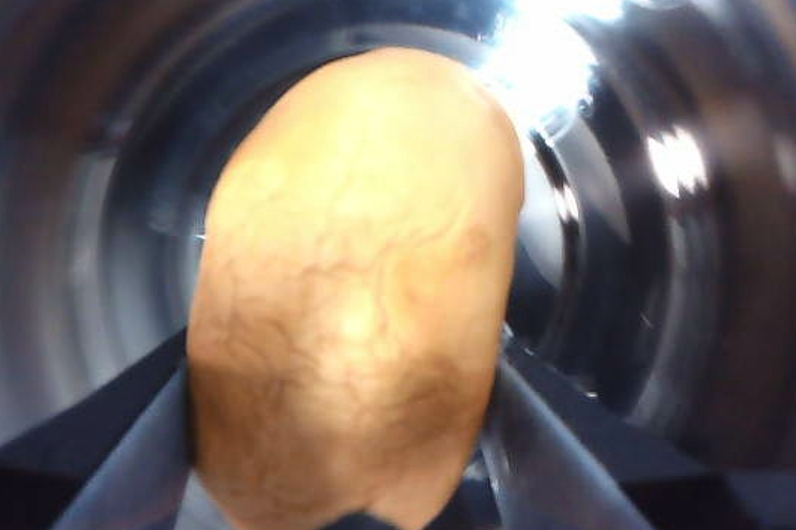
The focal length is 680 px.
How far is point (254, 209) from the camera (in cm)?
10.5
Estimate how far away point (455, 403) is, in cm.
10.2
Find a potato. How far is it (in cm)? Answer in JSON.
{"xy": [353, 301], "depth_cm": 9.8}
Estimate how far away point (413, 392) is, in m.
0.100
